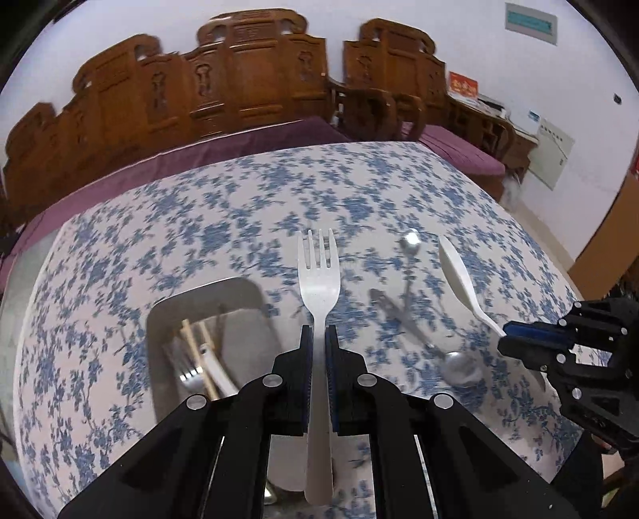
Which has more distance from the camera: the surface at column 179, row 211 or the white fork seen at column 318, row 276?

the surface at column 179, row 211

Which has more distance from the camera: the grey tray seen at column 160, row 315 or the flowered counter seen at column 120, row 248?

the flowered counter

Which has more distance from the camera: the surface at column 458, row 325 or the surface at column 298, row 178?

the surface at column 298, row 178

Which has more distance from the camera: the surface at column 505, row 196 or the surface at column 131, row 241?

the surface at column 505, row 196

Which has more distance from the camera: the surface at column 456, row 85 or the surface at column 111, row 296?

the surface at column 456, row 85

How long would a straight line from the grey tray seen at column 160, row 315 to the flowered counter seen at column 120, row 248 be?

0.235m

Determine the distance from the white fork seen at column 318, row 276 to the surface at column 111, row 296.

0.328m

